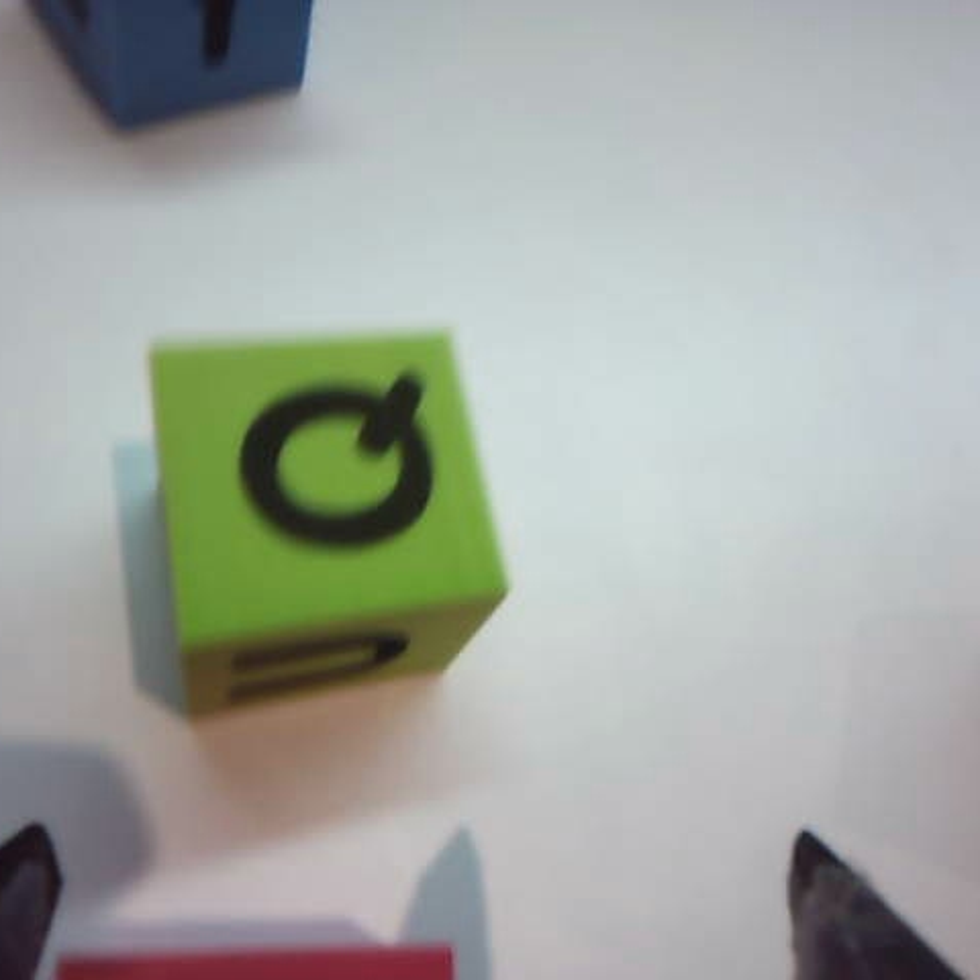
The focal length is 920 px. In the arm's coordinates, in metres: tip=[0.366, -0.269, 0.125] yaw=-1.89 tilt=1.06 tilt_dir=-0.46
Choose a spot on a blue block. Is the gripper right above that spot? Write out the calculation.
Blue block: at (154, 60)
Going straight down, the gripper lands at: (331, 941)
Error right in the picture ≈ -0.065 m
Error up in the picture ≈ 0.175 m
Picture right, in the arm's axes = (cos(yaw), sin(yaw)) = (cos(-1.89), sin(-1.89)) = (-0.314, -0.949)
Picture up, in the arm's axes = (-sin(yaw), cos(yaw)) = (0.949, -0.314)
Move = error right × picture right + error up × picture up = -0.065 × (-0.314, -0.949) + 0.175 × (0.949, -0.314) = (0.186, 0.007) m
Goal = tip + move = (0.366, -0.269) + (0.186, 0.007) = (0.552, -0.262) m
Distance to move = √(0.186² + 0.007²) = 0.186 m
Lined up (within 0.02 m)? 0.186 ≥ 0.02, so no
